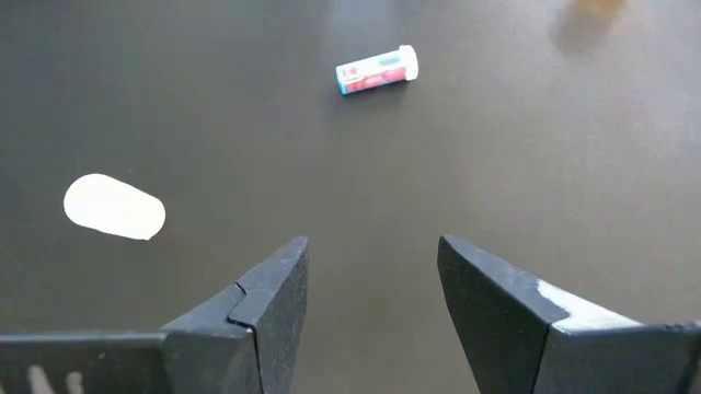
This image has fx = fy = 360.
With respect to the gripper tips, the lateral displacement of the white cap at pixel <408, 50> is 4 cm right.
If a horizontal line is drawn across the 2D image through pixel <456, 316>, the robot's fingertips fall above it.
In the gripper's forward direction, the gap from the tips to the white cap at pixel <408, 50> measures 21 cm.
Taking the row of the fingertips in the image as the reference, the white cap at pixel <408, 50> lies above it.
